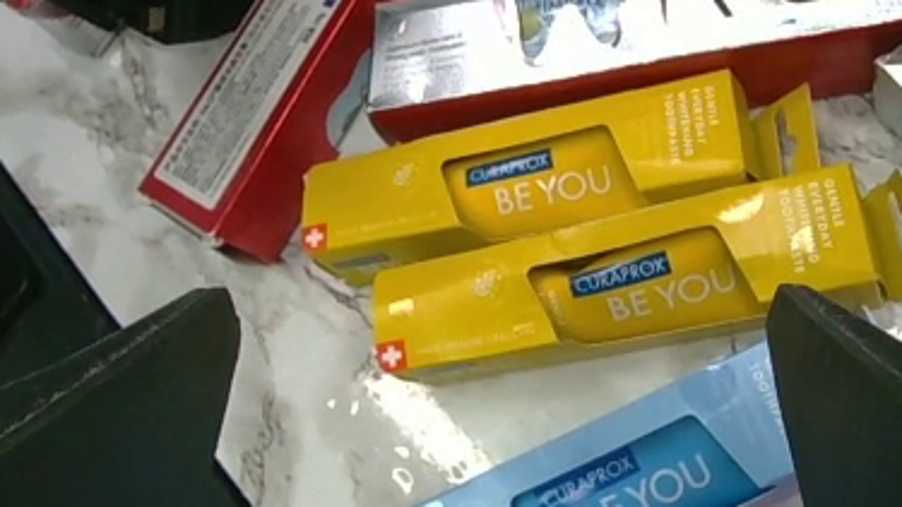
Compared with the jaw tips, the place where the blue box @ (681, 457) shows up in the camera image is lower.
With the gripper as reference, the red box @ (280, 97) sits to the left.
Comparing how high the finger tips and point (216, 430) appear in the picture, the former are higher.
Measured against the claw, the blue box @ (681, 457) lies right.
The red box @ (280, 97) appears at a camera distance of 360mm.
